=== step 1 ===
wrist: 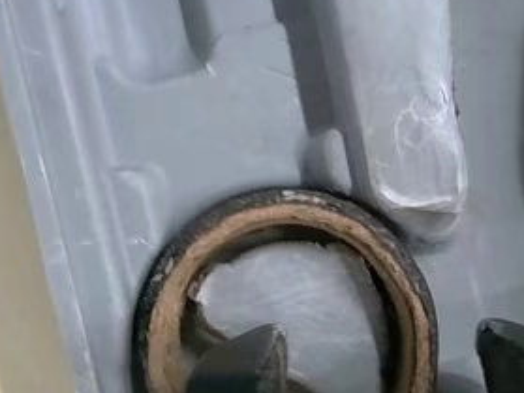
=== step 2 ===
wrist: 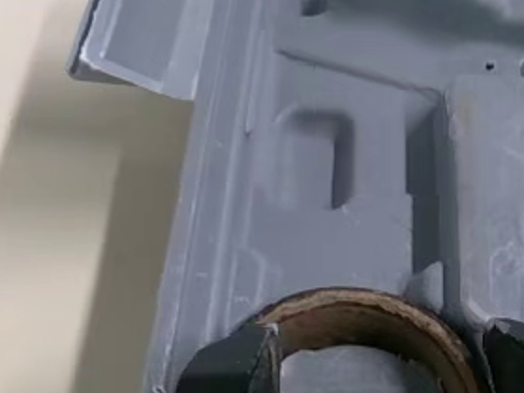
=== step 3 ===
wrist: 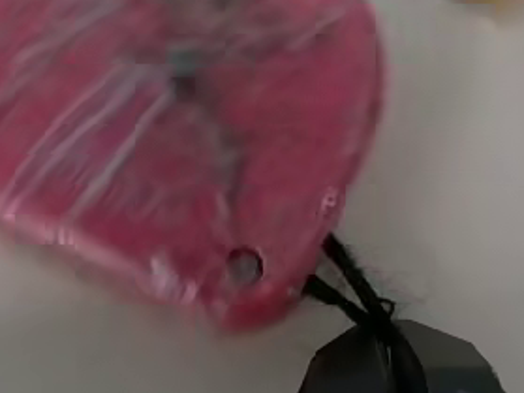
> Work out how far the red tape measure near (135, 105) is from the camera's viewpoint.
0.088m
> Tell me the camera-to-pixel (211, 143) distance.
0.086m
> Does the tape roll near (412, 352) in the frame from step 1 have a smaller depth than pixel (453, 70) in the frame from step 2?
yes
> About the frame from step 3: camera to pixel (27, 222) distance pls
0.083m
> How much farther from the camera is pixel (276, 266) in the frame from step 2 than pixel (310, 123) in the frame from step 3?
0.023m
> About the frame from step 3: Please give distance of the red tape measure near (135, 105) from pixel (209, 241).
0.019m
